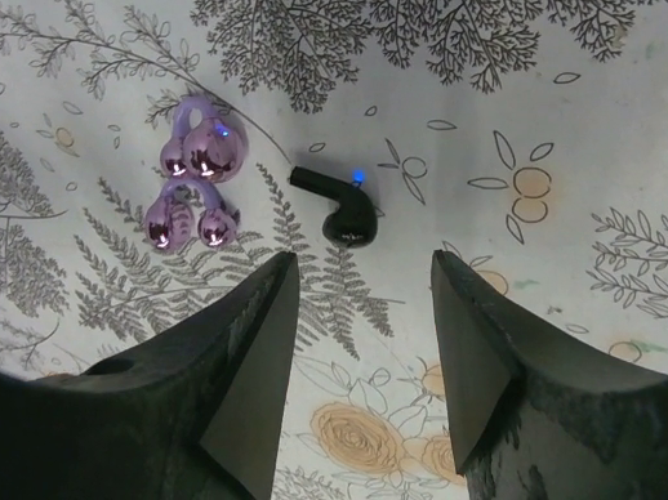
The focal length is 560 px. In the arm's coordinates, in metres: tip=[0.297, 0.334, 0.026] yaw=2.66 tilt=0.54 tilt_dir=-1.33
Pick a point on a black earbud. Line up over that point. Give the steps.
Black earbud: at (352, 219)
Spot straight below the gripper: (391, 227)
Gap right in the image ≈ -0.010 m
Gap up in the image ≈ 0.004 m
Image right, in the arm's axes = (cos(yaw), sin(yaw)) = (cos(2.66), sin(2.66)) = (-0.886, 0.463)
Image up, in the arm's axes = (-sin(yaw), cos(yaw)) = (-0.463, -0.886)
Move = gap right × image right + gap up × image up = -0.010 × (-0.886, 0.463) + 0.004 × (-0.463, -0.886) = (0.007, -0.008) m
Goal = tip + move = (0.297, 0.334) + (0.007, -0.008) = (0.304, 0.326) m
Length of the move = √(0.007² + (-0.008)²) = 0.011 m
Lined up before the move (within 0.02 m)? 0.011 < 0.02, so yes
